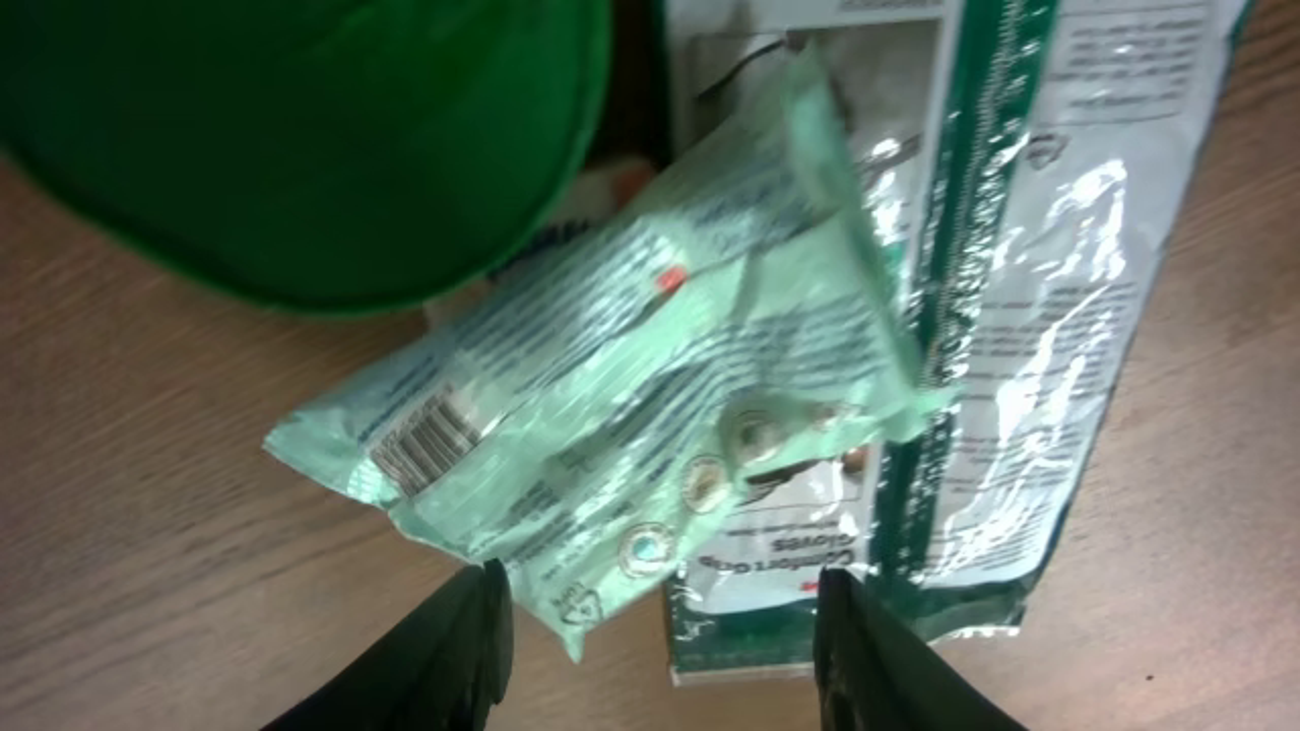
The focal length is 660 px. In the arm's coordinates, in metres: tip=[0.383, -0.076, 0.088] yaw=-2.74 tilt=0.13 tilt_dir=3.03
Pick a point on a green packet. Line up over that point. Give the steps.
Green packet: at (571, 468)
Going straight down, the gripper lands at: (620, 441)
Gap right in the picture ~ -0.009 m
Gap up in the picture ~ -0.007 m
Picture right, in the arm's axes = (cos(yaw), sin(yaw)) = (cos(-2.74), sin(-2.74)) = (-0.920, -0.391)
Picture up, in the arm's axes = (-sin(yaw), cos(yaw)) = (0.391, -0.920)
Move = gap right * picture right + gap up * picture up = -0.009 * (-0.920, -0.391) + (-0.007) * (0.391, -0.920) = (0.006, 0.010) m
Goal = tip + move = (0.383, -0.076) + (0.006, 0.010) = (0.389, -0.066) m
Length of the move = sqrt(0.006**2 + 0.010**2) = 0.012 m
Lined up already (within 0.02 m)? 0.012 < 0.02, so yes
